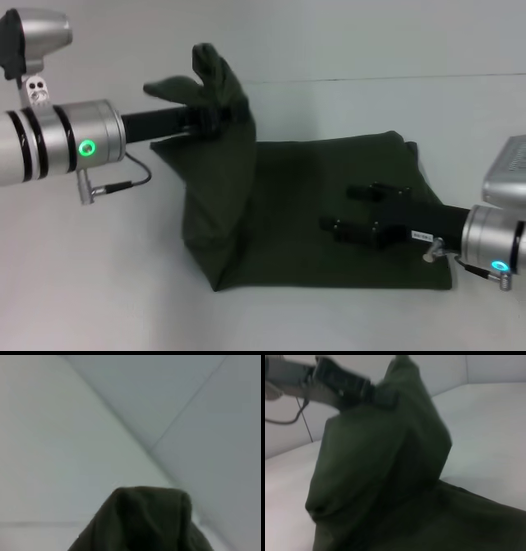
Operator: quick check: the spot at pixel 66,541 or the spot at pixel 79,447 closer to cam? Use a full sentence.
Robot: From the camera's viewpoint, the closer of the spot at pixel 66,541 and the spot at pixel 79,447 is the spot at pixel 66,541.
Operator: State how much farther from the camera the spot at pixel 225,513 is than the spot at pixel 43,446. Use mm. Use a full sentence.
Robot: Along the optical axis, the spot at pixel 225,513 is offset behind the spot at pixel 43,446 by 185 mm.
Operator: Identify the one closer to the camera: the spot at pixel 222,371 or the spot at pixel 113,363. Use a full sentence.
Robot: Between the spot at pixel 222,371 and the spot at pixel 113,363, the lens is nearest to the spot at pixel 222,371.
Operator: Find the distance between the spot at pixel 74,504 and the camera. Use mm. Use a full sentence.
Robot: From the viewpoint of this photo, the spot at pixel 74,504 is 552 mm away.
